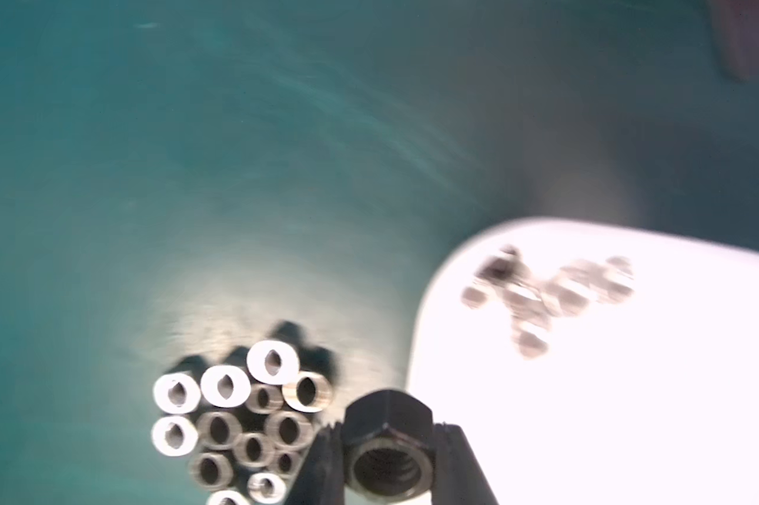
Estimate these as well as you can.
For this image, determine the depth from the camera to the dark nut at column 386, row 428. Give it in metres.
0.080 meters
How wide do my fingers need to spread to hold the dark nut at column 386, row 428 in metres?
0.018 meters
